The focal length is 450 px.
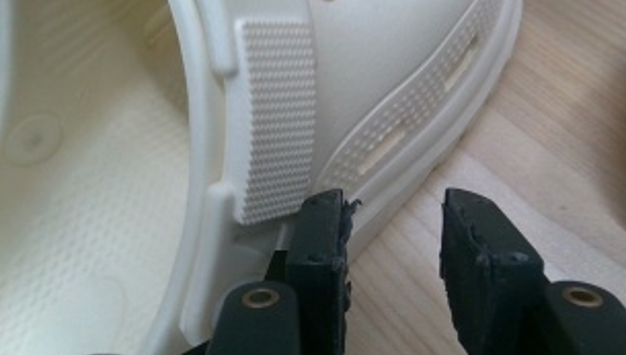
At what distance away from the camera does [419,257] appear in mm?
145

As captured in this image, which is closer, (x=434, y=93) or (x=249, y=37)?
(x=249, y=37)

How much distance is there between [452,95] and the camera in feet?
0.447

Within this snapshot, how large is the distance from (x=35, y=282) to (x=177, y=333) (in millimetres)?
116

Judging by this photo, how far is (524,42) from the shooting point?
162 mm

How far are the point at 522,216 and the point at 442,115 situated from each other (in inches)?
1.72

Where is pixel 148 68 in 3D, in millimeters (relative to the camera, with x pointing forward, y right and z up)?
(189, -65, 44)

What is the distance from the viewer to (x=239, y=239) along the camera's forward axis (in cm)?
8.4

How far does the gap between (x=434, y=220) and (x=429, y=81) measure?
4.9 cm

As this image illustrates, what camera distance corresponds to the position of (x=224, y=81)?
8.5 cm

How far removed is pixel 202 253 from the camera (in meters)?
0.082

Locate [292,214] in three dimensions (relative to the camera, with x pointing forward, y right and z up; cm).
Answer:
(8.9, -0.4, -0.7)

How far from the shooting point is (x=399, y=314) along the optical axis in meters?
0.141

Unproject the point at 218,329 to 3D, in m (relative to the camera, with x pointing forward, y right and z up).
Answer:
(0.062, -0.013, -0.021)

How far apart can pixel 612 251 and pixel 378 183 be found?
79 millimetres

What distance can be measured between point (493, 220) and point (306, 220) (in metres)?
0.036

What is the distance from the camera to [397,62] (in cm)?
11.6

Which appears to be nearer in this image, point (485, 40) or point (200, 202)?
point (200, 202)

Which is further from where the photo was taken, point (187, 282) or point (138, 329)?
point (138, 329)

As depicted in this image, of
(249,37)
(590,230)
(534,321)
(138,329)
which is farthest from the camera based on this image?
(138,329)

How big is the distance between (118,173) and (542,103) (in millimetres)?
162

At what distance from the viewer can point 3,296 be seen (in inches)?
6.90

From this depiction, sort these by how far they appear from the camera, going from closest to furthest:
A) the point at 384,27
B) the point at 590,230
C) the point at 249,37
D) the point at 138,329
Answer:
the point at 249,37
the point at 384,27
the point at 590,230
the point at 138,329
